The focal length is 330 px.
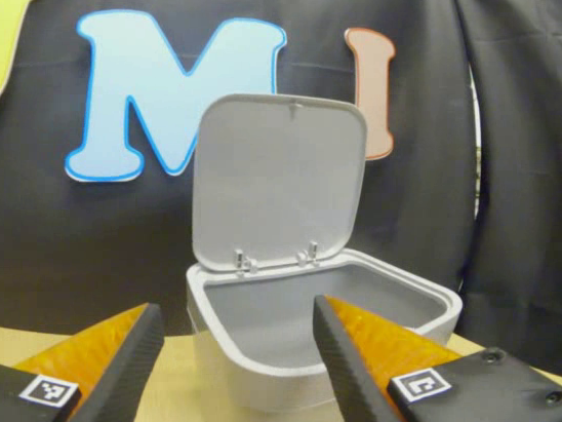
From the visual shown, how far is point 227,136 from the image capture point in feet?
1.088

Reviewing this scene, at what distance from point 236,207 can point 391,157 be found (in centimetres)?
55.5

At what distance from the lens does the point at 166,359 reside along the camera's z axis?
530 mm

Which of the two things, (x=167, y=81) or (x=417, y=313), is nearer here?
(x=417, y=313)

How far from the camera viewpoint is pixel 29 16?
35.8 cm

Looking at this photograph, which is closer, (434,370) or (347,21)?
(434,370)

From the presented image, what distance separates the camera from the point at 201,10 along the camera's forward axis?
51.1 cm

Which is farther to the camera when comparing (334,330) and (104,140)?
(104,140)

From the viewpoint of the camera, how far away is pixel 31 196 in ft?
1.462

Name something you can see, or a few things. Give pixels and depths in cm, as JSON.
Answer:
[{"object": "grey desktop bin", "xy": [286, 398], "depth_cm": 18.7}]

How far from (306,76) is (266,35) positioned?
0.132 m

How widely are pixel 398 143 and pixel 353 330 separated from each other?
763 mm

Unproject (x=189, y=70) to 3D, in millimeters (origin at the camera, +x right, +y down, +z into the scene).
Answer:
(-164, -290, 530)

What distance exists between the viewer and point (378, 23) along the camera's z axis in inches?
28.45

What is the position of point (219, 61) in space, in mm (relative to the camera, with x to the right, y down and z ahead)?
(-108, -314, 541)

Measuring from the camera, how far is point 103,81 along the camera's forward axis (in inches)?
17.85

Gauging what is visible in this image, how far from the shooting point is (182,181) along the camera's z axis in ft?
1.846

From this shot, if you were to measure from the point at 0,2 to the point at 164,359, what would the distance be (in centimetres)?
83.7
